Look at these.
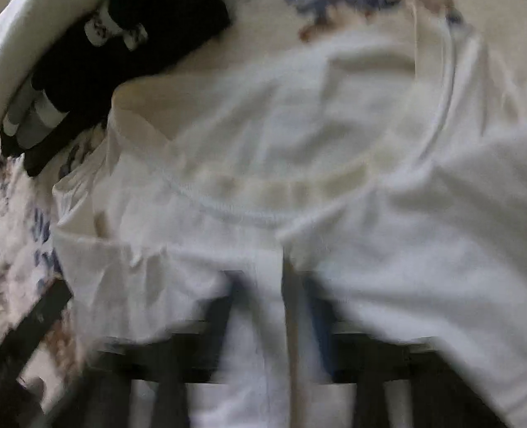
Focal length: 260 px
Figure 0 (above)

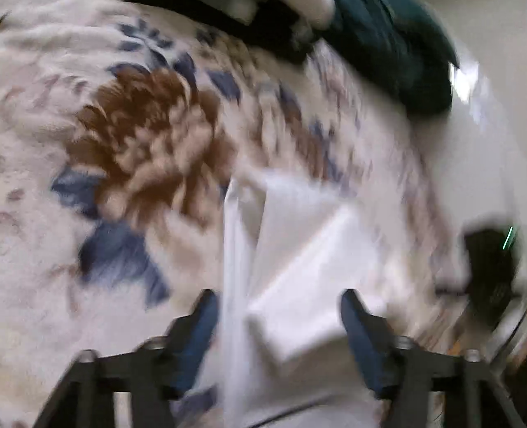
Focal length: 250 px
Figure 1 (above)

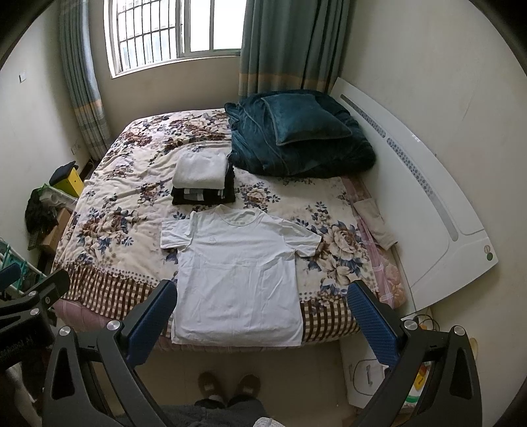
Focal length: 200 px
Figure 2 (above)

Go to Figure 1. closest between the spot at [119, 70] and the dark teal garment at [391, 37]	the spot at [119, 70]
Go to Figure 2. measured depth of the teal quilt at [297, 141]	1008 millimetres
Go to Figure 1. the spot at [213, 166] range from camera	211 millimetres
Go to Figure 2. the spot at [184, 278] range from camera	686 millimetres
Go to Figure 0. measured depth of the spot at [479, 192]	89 millimetres
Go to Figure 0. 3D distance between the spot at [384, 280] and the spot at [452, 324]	42 millimetres
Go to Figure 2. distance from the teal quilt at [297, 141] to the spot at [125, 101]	1844 millimetres
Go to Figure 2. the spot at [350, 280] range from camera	769 millimetres
